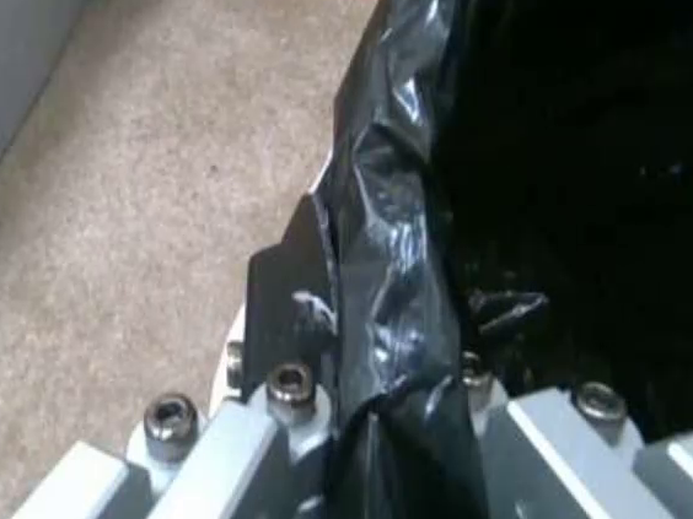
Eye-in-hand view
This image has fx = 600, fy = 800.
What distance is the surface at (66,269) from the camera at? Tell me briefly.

About 51.7 cm from the camera.

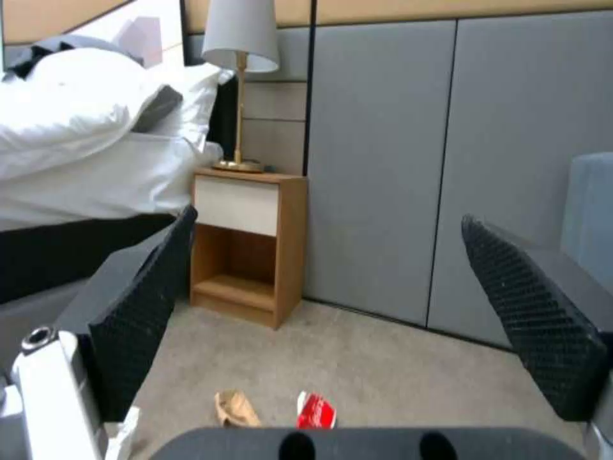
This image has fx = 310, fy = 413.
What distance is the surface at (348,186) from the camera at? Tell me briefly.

About 133.2 cm from the camera.

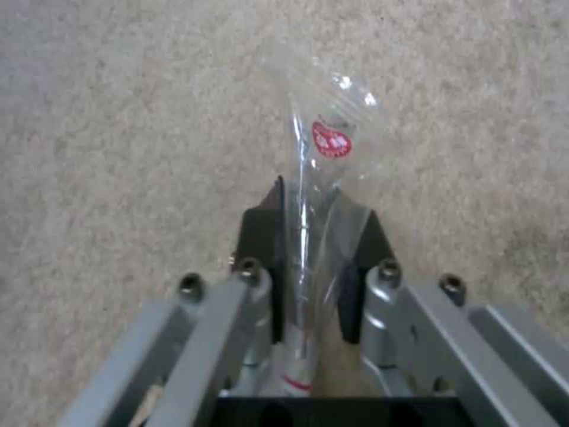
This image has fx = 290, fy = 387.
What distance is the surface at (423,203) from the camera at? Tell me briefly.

About 13.4 cm from the camera.

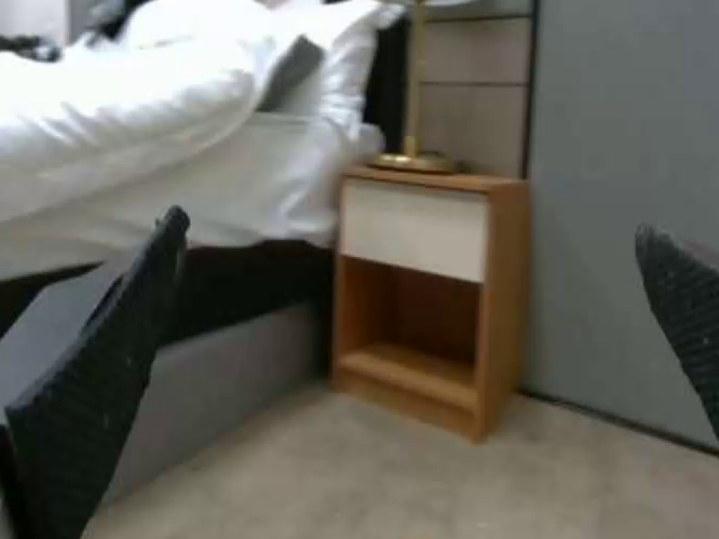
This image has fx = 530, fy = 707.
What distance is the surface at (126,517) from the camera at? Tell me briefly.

About 82.2 cm from the camera.

